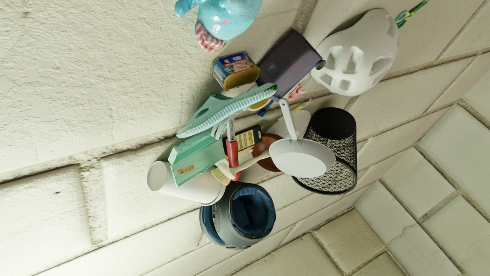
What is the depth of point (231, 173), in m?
1.009
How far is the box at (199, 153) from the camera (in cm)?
95.0
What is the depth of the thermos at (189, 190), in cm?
101.8
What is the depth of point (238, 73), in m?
0.767
